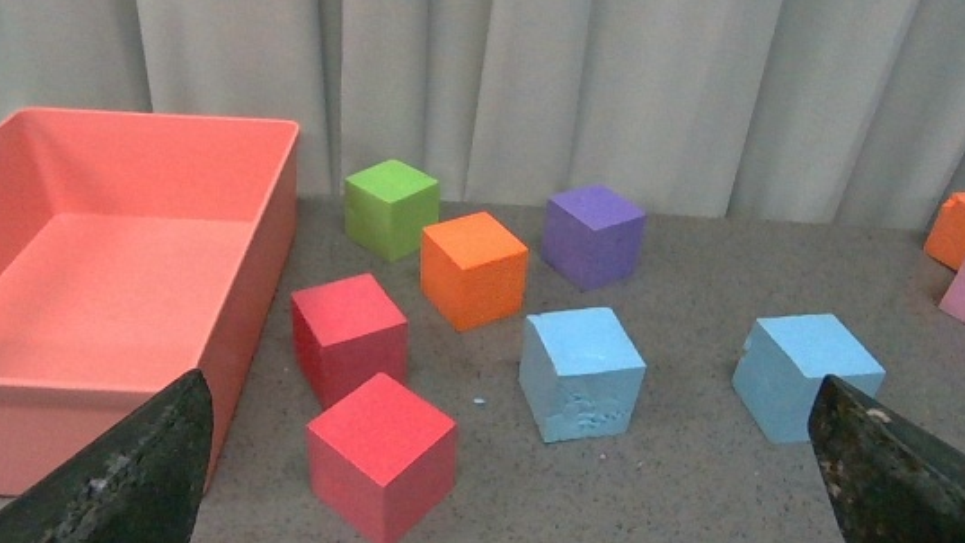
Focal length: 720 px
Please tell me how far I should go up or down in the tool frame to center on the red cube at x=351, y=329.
down: 19.5 cm
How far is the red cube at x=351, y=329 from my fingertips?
approx 36.1 cm
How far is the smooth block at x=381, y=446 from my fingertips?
approx 28.9 cm
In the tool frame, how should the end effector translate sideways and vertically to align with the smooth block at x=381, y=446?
left: 4.0 cm / down: 20.3 cm
